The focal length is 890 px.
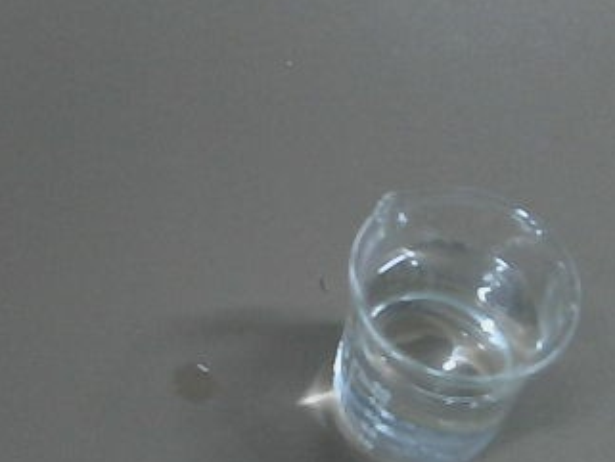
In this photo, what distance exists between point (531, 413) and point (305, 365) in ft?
0.200

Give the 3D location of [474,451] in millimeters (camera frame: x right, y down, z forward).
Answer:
(43, 56, 224)

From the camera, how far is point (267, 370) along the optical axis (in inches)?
9.16

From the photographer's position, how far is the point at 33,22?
0.983ft

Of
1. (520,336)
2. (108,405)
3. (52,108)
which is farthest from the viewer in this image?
(52,108)

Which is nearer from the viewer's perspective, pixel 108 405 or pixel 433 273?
pixel 108 405

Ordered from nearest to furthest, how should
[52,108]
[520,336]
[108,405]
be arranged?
[108,405], [520,336], [52,108]

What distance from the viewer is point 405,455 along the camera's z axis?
0.725 feet

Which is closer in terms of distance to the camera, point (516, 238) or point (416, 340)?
point (416, 340)

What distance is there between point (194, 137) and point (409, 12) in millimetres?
96

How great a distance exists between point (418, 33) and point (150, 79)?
0.095m

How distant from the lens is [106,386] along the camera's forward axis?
0.742ft

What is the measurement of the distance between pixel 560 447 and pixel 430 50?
0.146 metres

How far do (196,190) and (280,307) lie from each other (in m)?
0.047

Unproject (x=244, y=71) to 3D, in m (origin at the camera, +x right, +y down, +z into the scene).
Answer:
(-0.021, -0.053, 0.295)

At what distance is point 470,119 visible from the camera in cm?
29.1

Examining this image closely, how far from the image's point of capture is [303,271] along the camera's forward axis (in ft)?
0.825

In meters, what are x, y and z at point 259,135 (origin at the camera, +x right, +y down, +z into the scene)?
(-0.015, -0.030, 0.280)

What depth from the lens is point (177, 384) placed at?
22.8 centimetres

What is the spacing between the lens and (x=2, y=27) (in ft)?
0.973

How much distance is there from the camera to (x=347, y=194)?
26.9 centimetres

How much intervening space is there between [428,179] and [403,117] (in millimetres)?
26
